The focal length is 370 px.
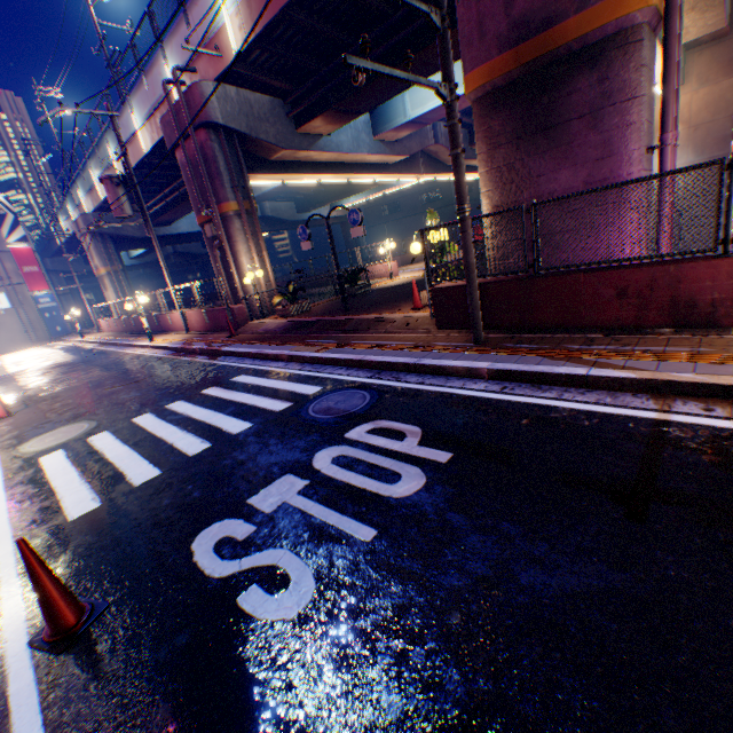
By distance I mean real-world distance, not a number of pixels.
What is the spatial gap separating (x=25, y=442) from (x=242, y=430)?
17.4 feet

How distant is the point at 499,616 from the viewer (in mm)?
2270

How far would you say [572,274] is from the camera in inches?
246

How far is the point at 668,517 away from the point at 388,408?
3430mm

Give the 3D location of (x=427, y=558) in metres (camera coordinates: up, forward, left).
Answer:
(-1.46, 2.79, -0.47)

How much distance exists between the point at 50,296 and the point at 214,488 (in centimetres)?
4676

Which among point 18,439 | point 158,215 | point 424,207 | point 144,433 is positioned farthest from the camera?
point 424,207

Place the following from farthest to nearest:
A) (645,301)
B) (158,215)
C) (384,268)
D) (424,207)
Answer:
(424,207) > (158,215) > (384,268) > (645,301)

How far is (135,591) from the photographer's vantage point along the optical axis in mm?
3072

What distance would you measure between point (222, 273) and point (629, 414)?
16.7 meters

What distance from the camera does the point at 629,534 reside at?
2.64m

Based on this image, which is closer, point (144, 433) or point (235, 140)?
point (144, 433)

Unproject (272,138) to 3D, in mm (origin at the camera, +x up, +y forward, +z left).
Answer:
(9912, 15898, 4099)

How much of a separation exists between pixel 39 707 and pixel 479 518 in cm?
323

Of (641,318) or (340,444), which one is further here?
(641,318)

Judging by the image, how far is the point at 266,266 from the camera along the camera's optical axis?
16.8 m

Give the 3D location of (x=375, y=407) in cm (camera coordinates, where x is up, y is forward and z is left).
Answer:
(-63, 567, -13)

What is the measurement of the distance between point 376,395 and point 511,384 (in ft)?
6.91

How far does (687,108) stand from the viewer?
1738cm

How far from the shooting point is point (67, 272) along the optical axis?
48.7m

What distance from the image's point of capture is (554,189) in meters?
7.38

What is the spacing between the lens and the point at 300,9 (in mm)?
11555

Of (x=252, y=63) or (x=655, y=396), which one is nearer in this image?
(x=655, y=396)
